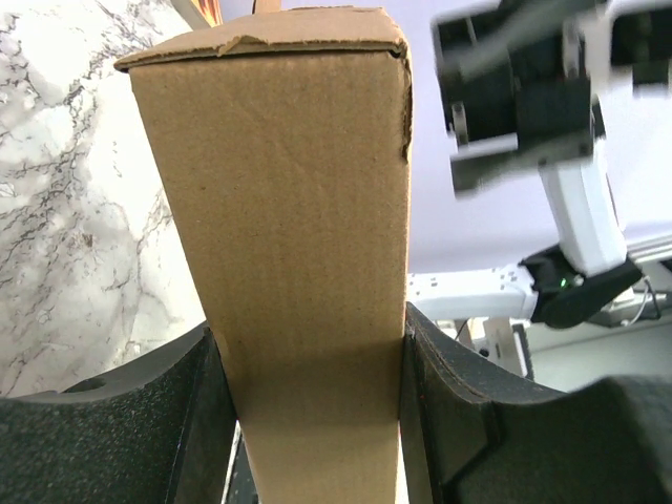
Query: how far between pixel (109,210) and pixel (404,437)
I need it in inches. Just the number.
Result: 10.2
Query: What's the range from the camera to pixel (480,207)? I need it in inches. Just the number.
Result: 32.4
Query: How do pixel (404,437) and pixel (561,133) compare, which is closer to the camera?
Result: pixel (404,437)
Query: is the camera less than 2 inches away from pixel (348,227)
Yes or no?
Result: no
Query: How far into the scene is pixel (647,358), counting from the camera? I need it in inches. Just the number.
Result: 108.0
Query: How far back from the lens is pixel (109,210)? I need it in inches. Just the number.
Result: 11.3
